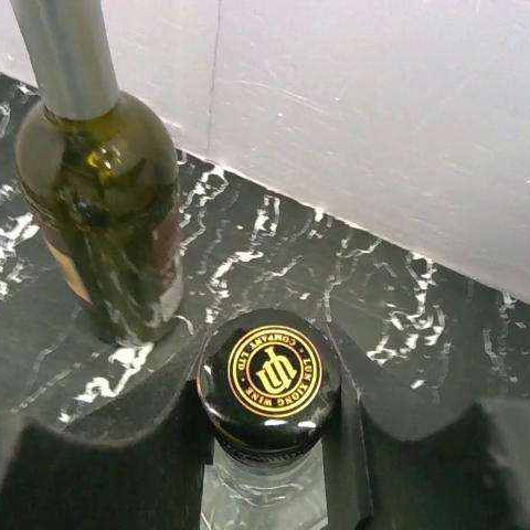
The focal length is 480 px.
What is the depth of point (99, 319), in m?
0.321
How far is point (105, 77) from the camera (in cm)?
17.8
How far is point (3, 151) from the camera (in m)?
0.434
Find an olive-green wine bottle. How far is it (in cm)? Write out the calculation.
Pixel: (96, 155)
Opposite edges: (18, 174), (177, 167)
Size in the image = √((177 − 18)² + (174 − 167)²) = 159 px
Real size ≈ 7.0 cm
Distance from the camera = focal length × real size ÷ size in the image = 480 × 7.0 ÷ 159 = 21.1 cm
